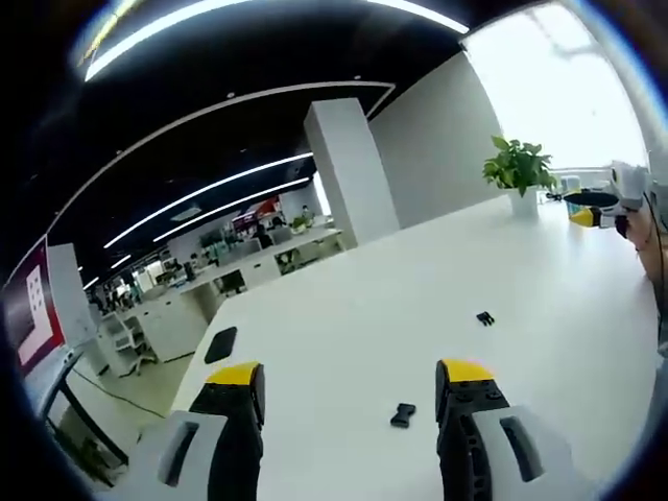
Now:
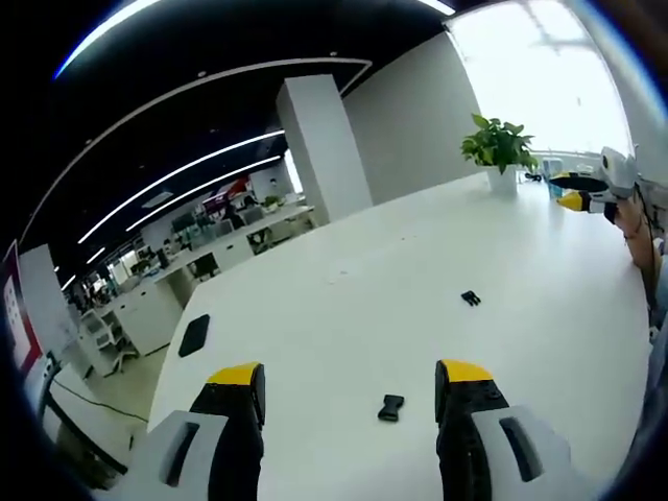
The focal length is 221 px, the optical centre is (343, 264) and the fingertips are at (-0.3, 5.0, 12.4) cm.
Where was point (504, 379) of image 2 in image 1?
[513, 393]
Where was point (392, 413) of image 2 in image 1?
[404, 420]
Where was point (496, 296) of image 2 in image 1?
[511, 317]
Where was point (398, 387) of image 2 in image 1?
[410, 397]
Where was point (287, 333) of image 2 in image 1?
[309, 348]
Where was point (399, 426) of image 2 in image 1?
[409, 432]
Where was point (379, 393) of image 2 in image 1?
[391, 403]
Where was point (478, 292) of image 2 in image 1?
[493, 313]
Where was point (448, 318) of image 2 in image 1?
[462, 337]
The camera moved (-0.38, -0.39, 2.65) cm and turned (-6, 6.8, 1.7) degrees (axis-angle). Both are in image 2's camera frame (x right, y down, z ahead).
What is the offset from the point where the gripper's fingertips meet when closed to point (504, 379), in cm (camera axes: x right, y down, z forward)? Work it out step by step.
Same point in image 1: (513, 393)
Lens distortion: too large to triangulate
Depth ≈ 15.3 cm
Right of the camera ≈ 15.9 cm
Down from the camera ≈ 11.4 cm
From the fingertips = (right, down, depth) - fingertips = (15.9, 11.4, 15.3) - (-0.3, 5.0, 12.4) = (16.2, 6.4, 2.9) cm
Between the fingers? no
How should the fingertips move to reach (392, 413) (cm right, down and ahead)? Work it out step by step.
Same point in image 1: (404, 420)
Lens distortion: too large to triangulate
Depth ≈ 17.0 cm
Right of the camera ≈ 4.6 cm
Down from the camera ≈ 14.1 cm
From the fingertips = (right, down, depth) - fingertips = (4.6, 14.1, 17.0) - (-0.3, 5.0, 12.4) = (4.9, 9.1, 4.6) cm
Between the fingers? no
